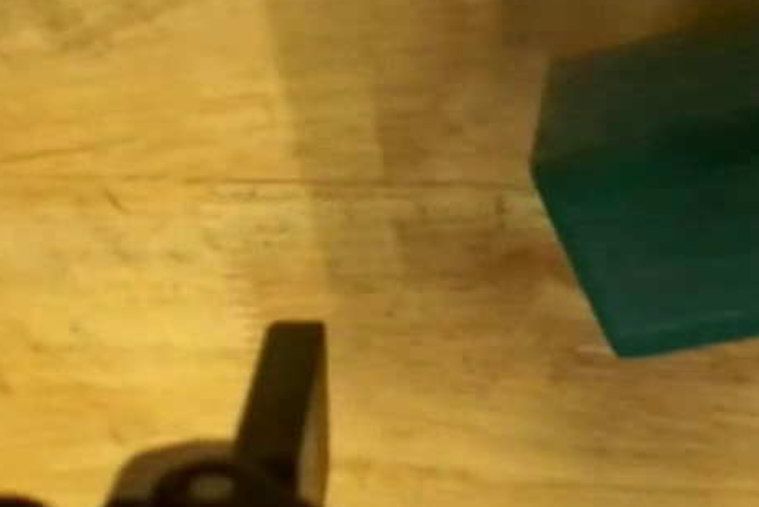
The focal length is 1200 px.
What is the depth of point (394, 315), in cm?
21.9
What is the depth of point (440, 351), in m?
0.22
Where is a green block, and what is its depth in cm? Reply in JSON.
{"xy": [709, 148], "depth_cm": 14.4}
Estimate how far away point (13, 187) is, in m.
0.21
